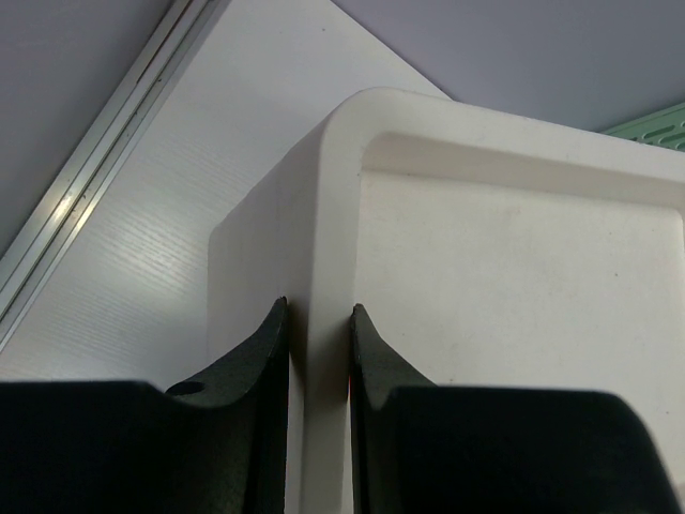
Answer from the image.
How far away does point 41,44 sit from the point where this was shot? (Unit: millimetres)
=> About 242 millimetres.
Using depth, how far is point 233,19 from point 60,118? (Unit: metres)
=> About 0.182 metres.
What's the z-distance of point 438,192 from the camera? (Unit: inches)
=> I'd say 7.1 inches.
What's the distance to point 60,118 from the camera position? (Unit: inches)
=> Roughly 12.3 inches from the viewpoint.
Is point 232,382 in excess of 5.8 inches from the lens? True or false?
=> False
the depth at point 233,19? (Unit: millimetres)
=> Roughly 392 millimetres from the viewpoint.
